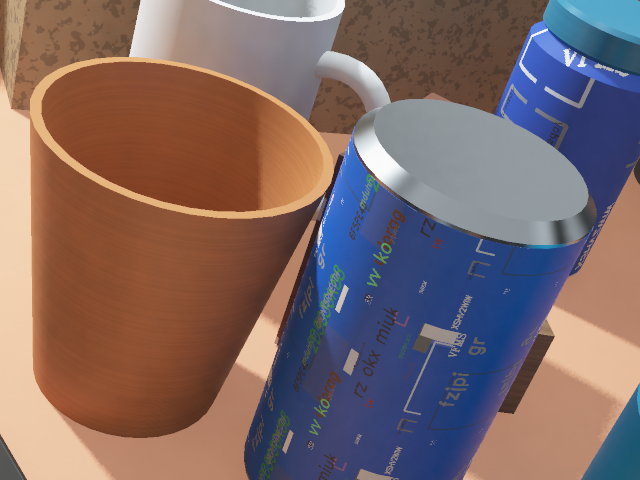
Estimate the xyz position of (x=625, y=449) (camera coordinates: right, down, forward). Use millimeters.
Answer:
(78, 53, 261)

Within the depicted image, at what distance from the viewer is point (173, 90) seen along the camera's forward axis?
1.073ft

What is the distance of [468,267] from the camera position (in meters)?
0.242

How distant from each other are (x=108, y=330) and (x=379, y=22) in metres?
0.264

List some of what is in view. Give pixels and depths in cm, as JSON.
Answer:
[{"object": "cup", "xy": [147, 264], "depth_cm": 26.8}]

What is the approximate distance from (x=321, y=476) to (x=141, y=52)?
176mm

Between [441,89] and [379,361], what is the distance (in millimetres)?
300

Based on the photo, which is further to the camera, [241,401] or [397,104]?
[241,401]

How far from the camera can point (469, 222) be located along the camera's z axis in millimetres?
237

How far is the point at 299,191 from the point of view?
31.2 cm

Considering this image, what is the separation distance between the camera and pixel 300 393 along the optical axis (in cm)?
28.1

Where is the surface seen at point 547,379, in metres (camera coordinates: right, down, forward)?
(0.089, 0.055, 0.405)

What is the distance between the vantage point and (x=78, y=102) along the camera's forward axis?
0.309 metres

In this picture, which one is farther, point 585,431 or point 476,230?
point 585,431

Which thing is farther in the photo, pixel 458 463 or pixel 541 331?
pixel 541 331

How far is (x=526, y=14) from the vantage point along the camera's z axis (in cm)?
52.6

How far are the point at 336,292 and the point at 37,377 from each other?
113 mm

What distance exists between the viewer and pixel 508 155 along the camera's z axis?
26.8 centimetres
